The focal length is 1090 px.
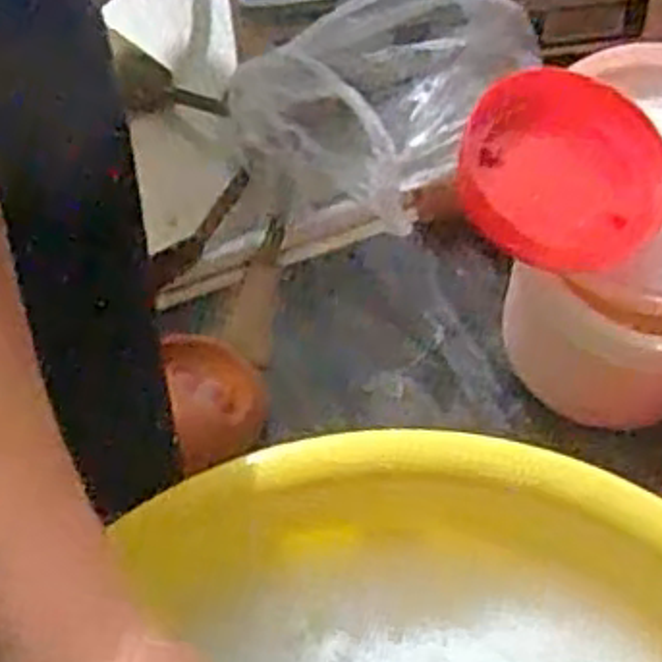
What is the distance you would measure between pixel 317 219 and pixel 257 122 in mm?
89

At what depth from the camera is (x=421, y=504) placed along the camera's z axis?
410 millimetres

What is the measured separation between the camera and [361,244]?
80.0 cm

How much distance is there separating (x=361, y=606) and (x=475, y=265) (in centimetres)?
40.4

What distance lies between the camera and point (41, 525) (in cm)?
24.6

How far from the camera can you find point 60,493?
0.25 m

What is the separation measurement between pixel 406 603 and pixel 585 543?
0.242 feet

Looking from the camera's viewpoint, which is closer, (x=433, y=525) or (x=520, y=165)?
(x=433, y=525)

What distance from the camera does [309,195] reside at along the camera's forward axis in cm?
79.4

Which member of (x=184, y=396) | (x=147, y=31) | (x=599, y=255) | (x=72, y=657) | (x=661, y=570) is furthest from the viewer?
(x=147, y=31)

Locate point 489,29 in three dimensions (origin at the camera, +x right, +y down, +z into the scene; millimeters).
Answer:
(110, -209, 765)

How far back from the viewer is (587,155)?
61.9 centimetres

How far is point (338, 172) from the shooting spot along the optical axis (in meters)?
0.77

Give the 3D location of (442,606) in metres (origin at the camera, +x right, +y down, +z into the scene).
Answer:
(0.044, 0.108, 0.423)

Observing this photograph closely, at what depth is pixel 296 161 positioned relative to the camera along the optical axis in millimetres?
784

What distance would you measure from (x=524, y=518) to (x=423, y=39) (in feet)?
1.48

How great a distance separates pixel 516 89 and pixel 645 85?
0.12 m

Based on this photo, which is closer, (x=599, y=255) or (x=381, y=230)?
(x=599, y=255)

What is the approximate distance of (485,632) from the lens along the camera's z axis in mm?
422

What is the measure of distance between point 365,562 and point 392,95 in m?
0.46

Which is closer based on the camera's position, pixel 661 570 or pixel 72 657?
pixel 72 657

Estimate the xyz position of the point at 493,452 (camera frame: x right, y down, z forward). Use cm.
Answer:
(6.0, 4.5, 40.0)

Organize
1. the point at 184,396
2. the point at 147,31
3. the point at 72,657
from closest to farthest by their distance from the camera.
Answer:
the point at 72,657, the point at 184,396, the point at 147,31
